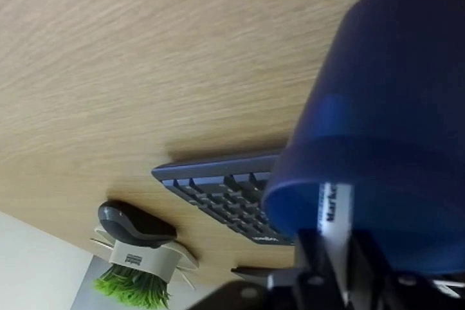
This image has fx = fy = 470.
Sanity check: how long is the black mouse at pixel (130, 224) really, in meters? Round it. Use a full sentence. At full length, the black mouse at pixel (130, 224) measures close to 0.09m.
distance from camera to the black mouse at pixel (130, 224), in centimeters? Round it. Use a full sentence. From where the picture was taken, the black mouse at pixel (130, 224) is about 54cm away.
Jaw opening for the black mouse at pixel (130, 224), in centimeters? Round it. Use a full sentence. The width of the black mouse at pixel (130, 224) is 4cm.
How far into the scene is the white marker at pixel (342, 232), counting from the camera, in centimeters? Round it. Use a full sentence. The z-distance from the camera to the white marker at pixel (342, 232) is 16cm.
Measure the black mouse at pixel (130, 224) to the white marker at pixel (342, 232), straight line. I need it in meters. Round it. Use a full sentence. The segment joining the black mouse at pixel (130, 224) and the white marker at pixel (342, 232) has a length of 0.42m.
